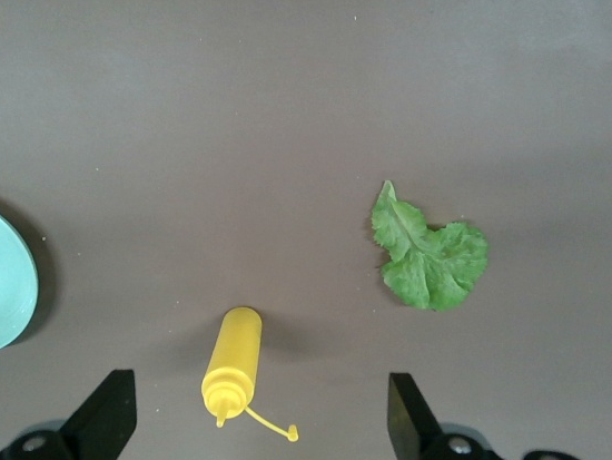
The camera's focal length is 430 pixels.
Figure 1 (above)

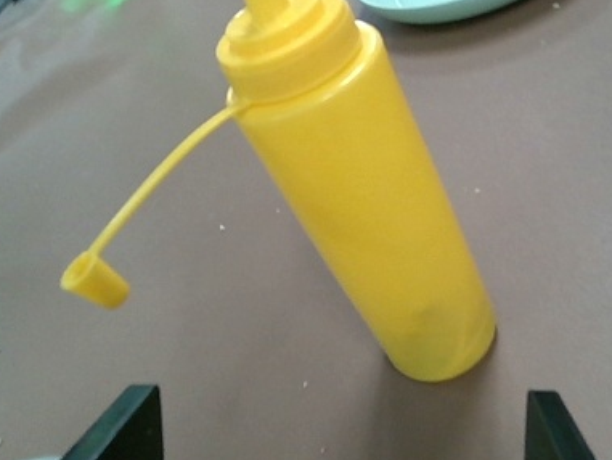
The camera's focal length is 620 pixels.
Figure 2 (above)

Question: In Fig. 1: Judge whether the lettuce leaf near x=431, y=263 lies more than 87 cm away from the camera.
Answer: no

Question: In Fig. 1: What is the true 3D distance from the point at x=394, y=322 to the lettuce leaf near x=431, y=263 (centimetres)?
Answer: about 9 cm

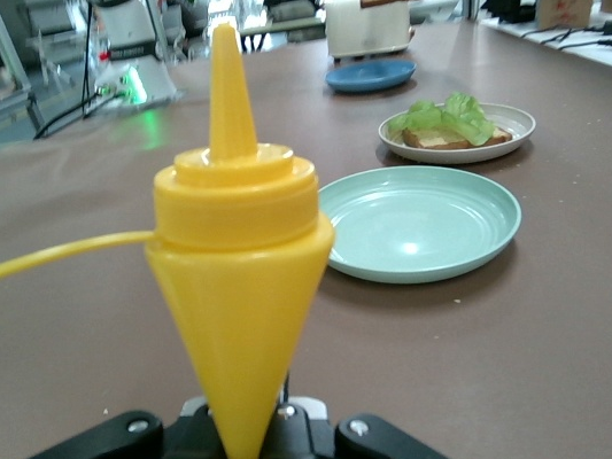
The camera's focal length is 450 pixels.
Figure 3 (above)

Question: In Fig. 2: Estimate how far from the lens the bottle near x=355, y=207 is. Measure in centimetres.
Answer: about 18 cm

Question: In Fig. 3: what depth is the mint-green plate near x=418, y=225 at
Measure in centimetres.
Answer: about 42 cm

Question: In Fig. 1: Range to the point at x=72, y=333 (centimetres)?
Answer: about 52 cm

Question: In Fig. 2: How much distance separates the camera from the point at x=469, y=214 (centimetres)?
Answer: about 29 cm

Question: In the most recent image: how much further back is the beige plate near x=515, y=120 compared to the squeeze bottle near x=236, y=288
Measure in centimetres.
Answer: about 50 cm

